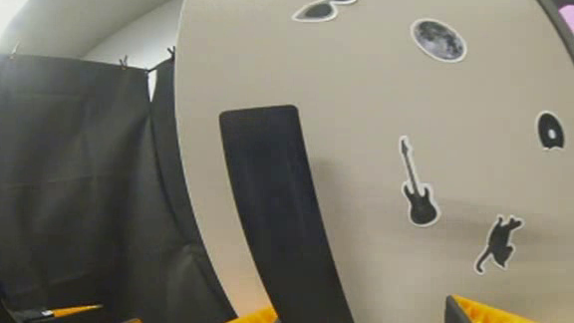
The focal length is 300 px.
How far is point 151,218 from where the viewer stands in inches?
39.58

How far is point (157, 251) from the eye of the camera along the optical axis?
1029mm

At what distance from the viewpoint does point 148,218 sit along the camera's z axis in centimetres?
100.5

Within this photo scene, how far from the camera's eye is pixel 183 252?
1.015 meters

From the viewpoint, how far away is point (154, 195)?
0.993m

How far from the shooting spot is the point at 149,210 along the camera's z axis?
39.38 inches

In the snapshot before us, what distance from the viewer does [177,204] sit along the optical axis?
1.000 m
